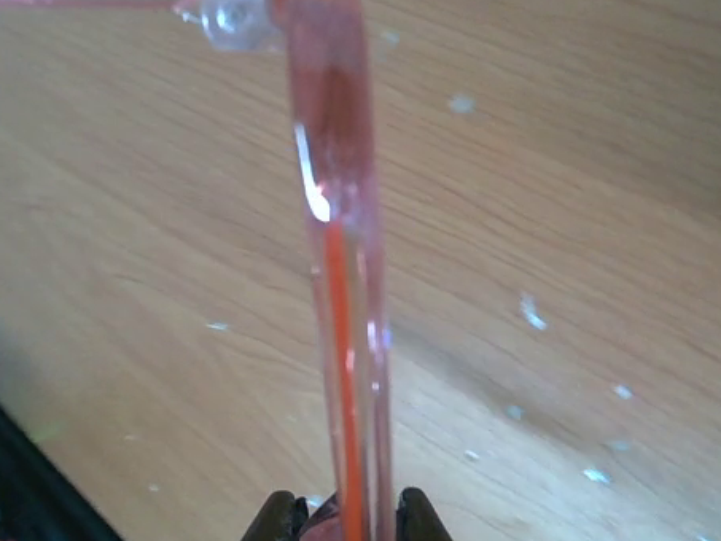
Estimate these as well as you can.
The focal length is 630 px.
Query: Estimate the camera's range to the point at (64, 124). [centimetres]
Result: 30.4 centimetres
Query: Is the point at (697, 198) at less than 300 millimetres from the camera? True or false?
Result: true
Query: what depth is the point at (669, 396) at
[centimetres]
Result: 17.4 centimetres
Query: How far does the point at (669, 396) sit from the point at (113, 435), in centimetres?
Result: 24.8 centimetres
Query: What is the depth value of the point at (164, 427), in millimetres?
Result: 281 millimetres
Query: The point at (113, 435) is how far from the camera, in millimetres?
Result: 300 millimetres
